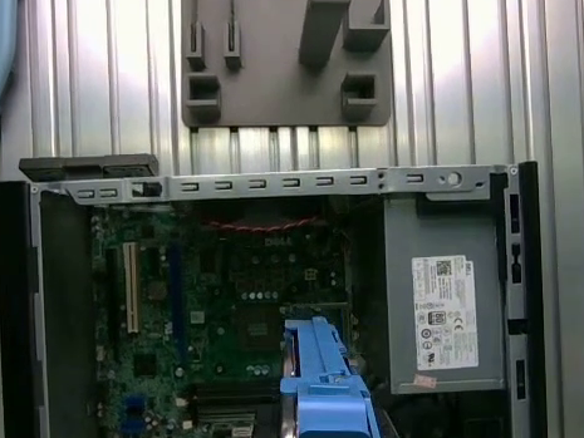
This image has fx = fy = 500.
### how far between the grey power supply box @ (443, 298) and pixel (94, 229)
In inches, please. Number only.
13

### Give a pixel on a grey fixture plate, and its distance along the optical axis in inches.
(286, 35), 20 inches

### Tell me the distance from the viewpoint to pixel (142, 349). In inches, please. Number only.
19

